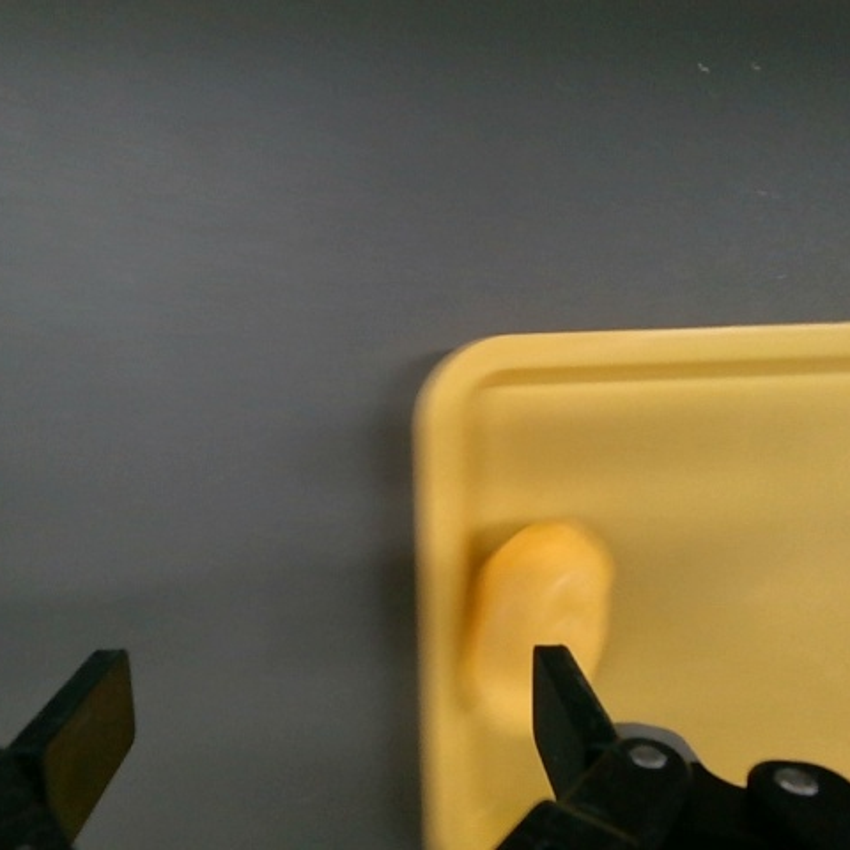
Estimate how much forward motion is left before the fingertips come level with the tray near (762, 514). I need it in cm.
Estimated 15.7 centimetres.

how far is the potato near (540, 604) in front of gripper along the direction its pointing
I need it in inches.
It's 4.3 inches.

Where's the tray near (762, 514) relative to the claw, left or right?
Right, as far as I can tell.

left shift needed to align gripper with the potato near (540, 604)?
No

